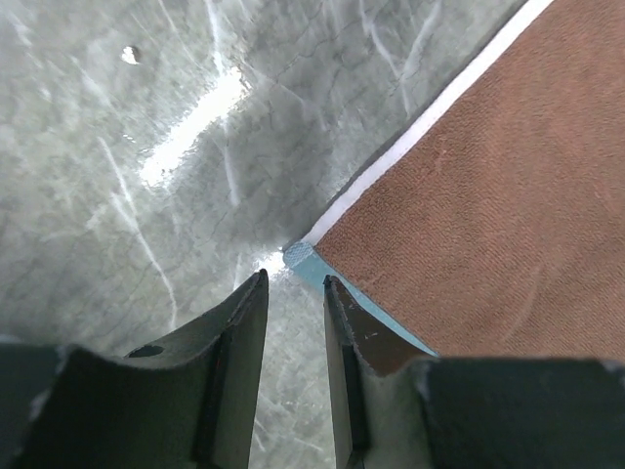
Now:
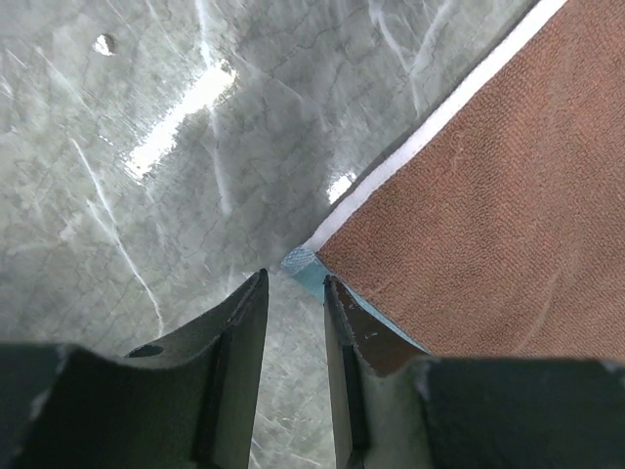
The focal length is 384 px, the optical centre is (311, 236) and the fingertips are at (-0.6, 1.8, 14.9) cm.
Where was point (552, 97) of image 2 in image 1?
[525, 103]
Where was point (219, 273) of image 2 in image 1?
[228, 261]
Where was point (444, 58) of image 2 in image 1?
[431, 64]
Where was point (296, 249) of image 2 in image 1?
[296, 243]
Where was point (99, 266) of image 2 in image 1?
[120, 253]
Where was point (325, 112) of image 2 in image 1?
[324, 114]
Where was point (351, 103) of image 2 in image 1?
[347, 105]
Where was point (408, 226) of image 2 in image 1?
[398, 221]
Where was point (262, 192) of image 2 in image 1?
[267, 186]
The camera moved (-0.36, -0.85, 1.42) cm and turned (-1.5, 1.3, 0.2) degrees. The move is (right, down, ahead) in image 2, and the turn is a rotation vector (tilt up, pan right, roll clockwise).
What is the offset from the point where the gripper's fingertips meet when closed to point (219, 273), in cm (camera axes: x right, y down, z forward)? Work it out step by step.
Match in image 1: (228, 261)
Lens distortion: small
Without the rotation = (228, 261) rotated by (1.5, -1.3, -0.2) degrees = (219, 251)
Shift in y = 251 - 273 = -22 px
Pixels from centre = 251 - 236 = 15 px
Depth = (focal length * move down - pixels from centre * move ahead) / shift = (384 * (-0.85) - 15 * 1.42) / (-22) = (-326.4 - 21.3) / (-22) = -347.7 / (-22) = 15.8 cm
Right of the camera = (x - centre x) * depth / focal length = (219 - 311) * 15.8 / 384 = -3.8 cm
Down from the camera = (y - centre y) * depth / focal length = (273 - 236) * 15.8 / 384 = 1.5 cm
Offset = (right, down, depth) - fingertips = (-3.8, 1.5, 15.8) - (-0.6, 1.8, 14.9) = (-3.2, -0.3, 0.9) cm
Is that point where the fingertips would close? maybe
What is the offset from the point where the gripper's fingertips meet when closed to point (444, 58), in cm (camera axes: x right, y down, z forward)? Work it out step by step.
Match in image 1: (431, 64)
Lens distortion: small
Without the rotation = (431, 64) rotated by (1.5, -1.3, -0.2) degrees = (422, 53)
Shift in x = 422 - 444 = -22 px
Pixels from centre = 422 - 311 = 111 px
Depth = (focal length * move right - pixels from centre * move ahead) / shift = (384 * (-0.36) - 111 * 1.42) / (-22) = (-138.24 - 157.62) / (-22) = -295.86 / (-22) = 13.4 cm
Right of the camera ~ 4.8 cm
Down from the camera ~ -6.4 cm
Offset = (right, down, depth) - fingertips = (4.8, -6.4, 13.4) - (-0.6, 1.8, 14.9) = (5.4, -8.2, -1.5) cm
Is that point where the fingertips would close? no
